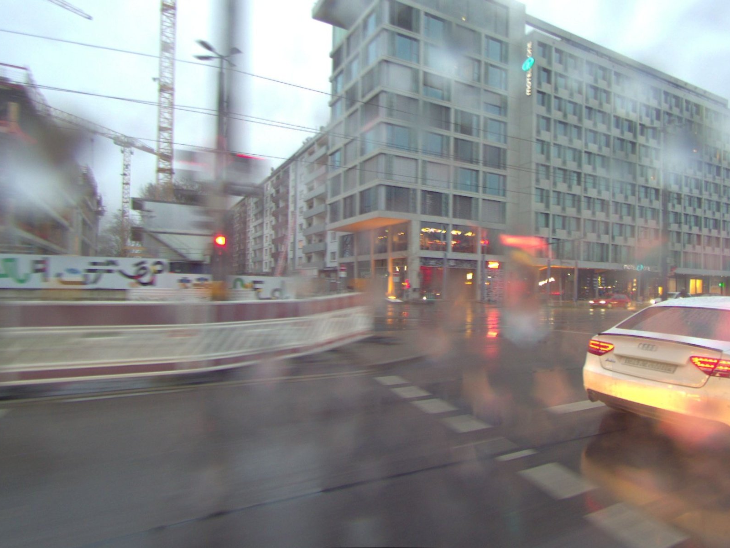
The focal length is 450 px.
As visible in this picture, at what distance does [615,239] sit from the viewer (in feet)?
197

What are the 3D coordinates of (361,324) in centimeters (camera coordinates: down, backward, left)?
(103, -956, 8)

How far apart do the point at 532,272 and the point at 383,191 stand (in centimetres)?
2284

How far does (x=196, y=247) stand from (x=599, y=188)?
206ft

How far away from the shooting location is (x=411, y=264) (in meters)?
47.4

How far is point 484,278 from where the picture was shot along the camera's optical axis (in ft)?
171

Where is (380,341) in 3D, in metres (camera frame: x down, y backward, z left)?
(1.28, -8.86, -0.30)

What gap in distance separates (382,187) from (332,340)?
39.5 meters

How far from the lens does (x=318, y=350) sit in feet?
27.2

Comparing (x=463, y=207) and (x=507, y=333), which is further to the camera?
(x=463, y=207)

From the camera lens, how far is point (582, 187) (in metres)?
57.0

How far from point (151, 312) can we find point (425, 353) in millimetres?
4743

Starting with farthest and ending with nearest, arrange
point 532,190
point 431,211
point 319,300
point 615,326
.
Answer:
point 532,190 > point 431,211 > point 319,300 > point 615,326

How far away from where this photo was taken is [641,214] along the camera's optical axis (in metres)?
62.7

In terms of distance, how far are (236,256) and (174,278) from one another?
3.20 ft

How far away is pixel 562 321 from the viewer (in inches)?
172

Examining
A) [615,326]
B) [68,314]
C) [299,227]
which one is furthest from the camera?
[299,227]

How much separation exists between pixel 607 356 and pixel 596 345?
167 millimetres

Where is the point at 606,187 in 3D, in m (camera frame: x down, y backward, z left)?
(-11.24, -59.15, -32.48)

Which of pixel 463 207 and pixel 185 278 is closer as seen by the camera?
pixel 185 278

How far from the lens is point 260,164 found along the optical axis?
6935mm

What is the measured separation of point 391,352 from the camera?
8.29 metres

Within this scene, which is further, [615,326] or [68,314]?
[68,314]
